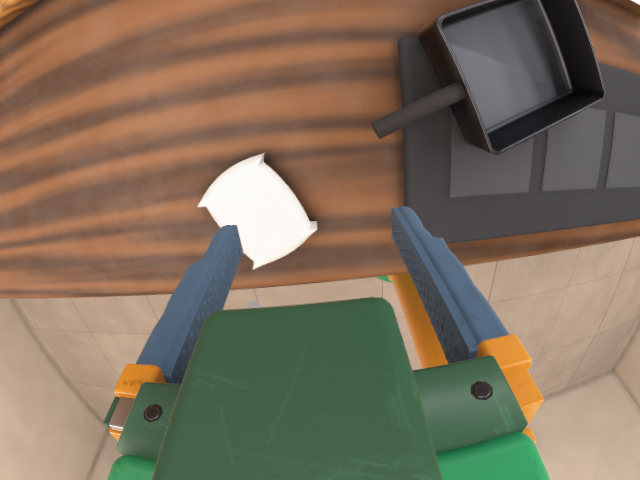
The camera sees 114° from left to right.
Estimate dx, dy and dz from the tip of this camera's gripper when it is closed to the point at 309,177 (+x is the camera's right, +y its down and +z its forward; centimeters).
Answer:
(-0.6, -4.6, 9.1)

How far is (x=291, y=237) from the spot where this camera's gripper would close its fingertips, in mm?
98

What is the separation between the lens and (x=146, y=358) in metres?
0.082

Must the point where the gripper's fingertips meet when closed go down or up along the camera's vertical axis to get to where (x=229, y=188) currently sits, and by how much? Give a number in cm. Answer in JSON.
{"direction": "up", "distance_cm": 3.5}

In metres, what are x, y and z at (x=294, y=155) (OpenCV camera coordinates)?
(-0.020, -0.068, 0.251)

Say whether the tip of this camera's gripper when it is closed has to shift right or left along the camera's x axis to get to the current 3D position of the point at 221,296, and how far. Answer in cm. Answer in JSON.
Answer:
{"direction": "left", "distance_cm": 3.9}

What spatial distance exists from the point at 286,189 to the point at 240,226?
49mm

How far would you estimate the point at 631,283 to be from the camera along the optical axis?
1.315 meters

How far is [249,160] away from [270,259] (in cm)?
8.7

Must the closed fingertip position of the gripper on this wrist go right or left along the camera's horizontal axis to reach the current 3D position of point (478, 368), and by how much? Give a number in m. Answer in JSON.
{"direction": "right", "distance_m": 0.036}

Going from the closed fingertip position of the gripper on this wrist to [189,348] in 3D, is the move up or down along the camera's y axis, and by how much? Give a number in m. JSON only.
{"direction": "down", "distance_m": 0.039}

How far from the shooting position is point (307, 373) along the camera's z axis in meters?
0.038

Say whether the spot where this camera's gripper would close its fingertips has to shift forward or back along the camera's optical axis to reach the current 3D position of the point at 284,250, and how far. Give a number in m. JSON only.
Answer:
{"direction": "forward", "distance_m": 0.102}

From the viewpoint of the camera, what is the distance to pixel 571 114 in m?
0.175

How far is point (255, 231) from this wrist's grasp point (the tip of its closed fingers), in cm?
10.6

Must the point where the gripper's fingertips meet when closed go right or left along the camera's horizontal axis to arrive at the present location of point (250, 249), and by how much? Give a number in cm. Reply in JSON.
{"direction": "left", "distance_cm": 5.7}

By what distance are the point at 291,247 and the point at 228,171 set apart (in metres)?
0.082

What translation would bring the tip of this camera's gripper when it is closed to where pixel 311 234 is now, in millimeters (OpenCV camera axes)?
(-5, 0, 115)

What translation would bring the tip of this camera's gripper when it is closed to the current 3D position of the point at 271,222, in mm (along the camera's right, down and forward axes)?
(-37, -9, 89)

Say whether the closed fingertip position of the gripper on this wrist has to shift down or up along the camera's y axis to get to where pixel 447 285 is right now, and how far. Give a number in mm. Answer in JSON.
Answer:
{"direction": "down", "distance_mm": 20}
